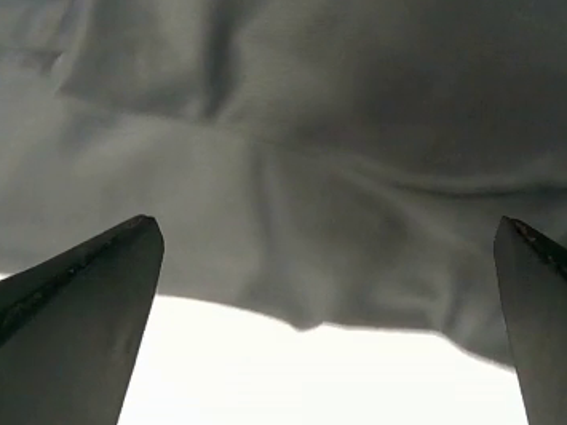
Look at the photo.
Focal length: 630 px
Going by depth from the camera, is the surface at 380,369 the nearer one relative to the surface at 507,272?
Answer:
no
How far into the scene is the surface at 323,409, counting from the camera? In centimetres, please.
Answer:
30.0 cm
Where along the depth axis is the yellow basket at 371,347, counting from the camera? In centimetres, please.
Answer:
not in frame
